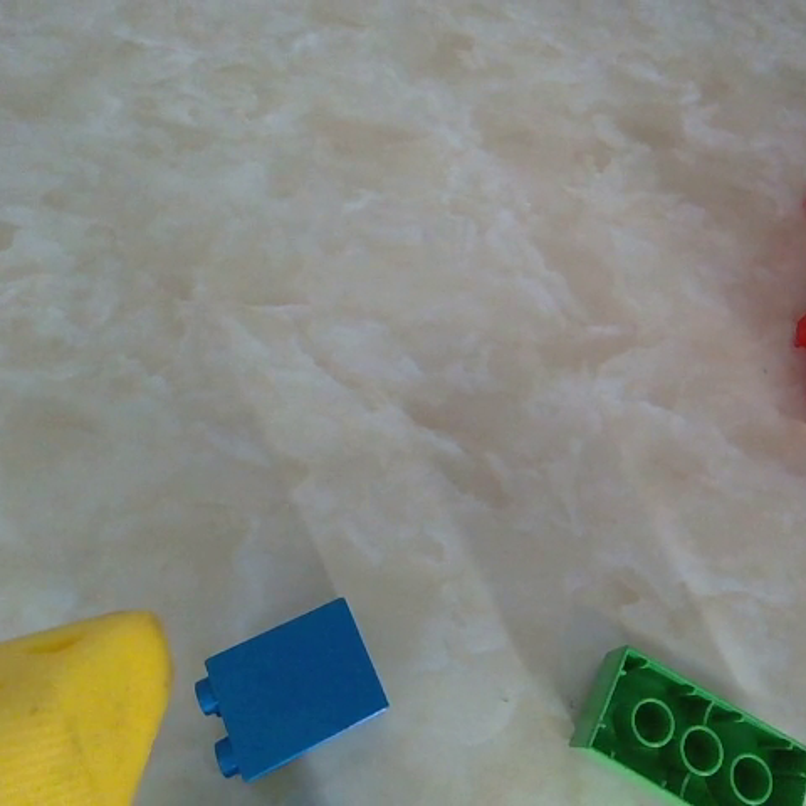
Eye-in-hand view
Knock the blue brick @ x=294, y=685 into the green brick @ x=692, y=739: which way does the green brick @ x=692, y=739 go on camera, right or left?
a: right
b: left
a
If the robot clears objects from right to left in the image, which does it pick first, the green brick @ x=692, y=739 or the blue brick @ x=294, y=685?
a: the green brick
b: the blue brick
a
